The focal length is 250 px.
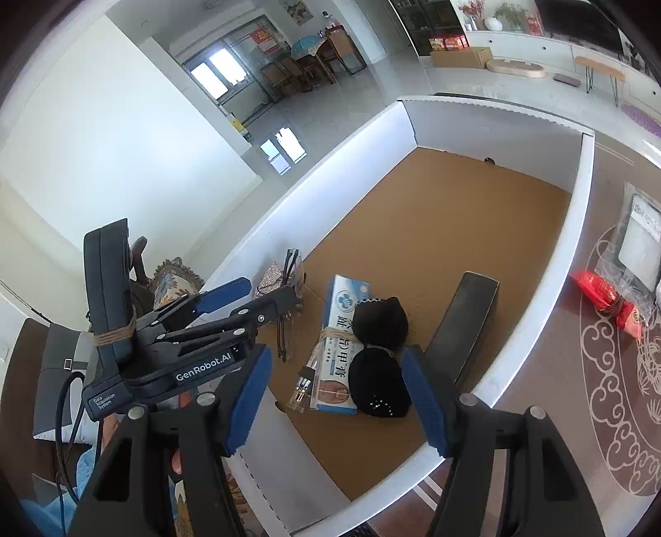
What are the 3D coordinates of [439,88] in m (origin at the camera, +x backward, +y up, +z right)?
(-1.639, 1.764, 0.946)

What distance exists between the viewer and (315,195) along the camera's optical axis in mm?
346

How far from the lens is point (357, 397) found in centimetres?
21.6

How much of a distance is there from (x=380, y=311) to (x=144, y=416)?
0.208 metres

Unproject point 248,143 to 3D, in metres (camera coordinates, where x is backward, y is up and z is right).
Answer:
(-2.926, 1.901, -1.174)

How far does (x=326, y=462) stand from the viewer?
21.8cm

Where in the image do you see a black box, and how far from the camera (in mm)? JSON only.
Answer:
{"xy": [467, 326], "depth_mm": 170}

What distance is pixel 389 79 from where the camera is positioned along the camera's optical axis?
2247mm

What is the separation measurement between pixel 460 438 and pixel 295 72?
5.054 meters

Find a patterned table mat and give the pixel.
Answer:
(612, 372)

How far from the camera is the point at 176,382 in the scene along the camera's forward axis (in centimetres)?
11.3

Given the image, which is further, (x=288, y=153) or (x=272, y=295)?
(x=288, y=153)

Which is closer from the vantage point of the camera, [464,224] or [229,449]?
[229,449]

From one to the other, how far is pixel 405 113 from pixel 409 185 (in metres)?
0.143

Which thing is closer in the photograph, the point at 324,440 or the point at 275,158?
the point at 324,440

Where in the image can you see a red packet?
[607,302]

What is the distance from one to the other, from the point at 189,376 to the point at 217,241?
1.961m

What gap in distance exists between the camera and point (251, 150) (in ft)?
9.311

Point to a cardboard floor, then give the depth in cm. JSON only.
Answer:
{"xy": [446, 207], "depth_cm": 30.5}

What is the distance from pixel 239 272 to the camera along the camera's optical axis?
1.095 feet

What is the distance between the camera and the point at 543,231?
0.725ft
